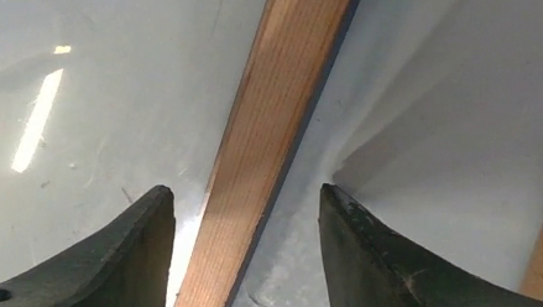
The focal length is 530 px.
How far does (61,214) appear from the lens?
19.8 cm

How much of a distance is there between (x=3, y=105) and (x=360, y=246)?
144mm

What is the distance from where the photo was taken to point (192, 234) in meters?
0.177

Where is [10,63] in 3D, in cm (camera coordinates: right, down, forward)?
(-8.8, -3.0, 17.3)

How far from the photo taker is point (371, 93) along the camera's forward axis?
0.437ft

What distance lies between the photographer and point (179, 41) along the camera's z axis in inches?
5.73

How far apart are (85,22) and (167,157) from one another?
4.7 cm

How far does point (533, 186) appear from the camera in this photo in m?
0.129

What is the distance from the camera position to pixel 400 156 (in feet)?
0.453

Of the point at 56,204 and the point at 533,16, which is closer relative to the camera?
the point at 533,16

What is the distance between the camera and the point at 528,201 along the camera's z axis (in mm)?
131

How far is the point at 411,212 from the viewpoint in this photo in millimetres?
144

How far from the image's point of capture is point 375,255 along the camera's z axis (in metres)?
0.093

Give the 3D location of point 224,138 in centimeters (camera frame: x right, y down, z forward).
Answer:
(-1.3, -0.4, 15.0)

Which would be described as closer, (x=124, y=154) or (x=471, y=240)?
(x=471, y=240)

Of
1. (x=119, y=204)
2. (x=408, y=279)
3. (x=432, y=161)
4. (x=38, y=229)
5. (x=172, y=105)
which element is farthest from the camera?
(x=38, y=229)

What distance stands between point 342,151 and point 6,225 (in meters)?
0.149

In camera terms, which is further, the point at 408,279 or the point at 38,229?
the point at 38,229

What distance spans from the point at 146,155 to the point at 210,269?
42 millimetres

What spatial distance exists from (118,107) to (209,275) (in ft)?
0.203

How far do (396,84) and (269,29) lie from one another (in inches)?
1.33

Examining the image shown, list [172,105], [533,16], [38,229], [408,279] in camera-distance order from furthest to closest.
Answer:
[38,229] > [172,105] > [533,16] > [408,279]

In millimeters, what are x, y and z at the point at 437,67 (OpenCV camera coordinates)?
(38, -20, 125)
